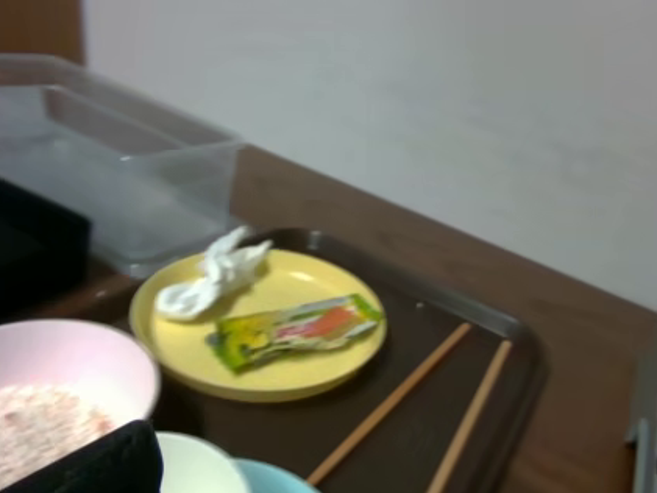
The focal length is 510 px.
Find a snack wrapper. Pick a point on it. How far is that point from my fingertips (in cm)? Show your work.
Where the fingertips would meet: at (398, 464), depth ≈ 9.5 cm
Snack wrapper: at (319, 326), depth ≈ 39.7 cm
Forward = object depth − fingertip depth = 39.7 − 9.5 = 30.2 cm
Right of the fingertips ≈ -6.3 cm
Down from the fingertips ≈ 0.3 cm
Total distance = √(forward² + right² + down²) = √(30.2² + (-6.3)² + 0.3²) = 30.9 cm
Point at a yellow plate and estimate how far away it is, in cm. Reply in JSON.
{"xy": [301, 280], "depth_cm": 45.6}
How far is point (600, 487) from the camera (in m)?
0.330
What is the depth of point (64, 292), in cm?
38.3
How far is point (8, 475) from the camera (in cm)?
23.5
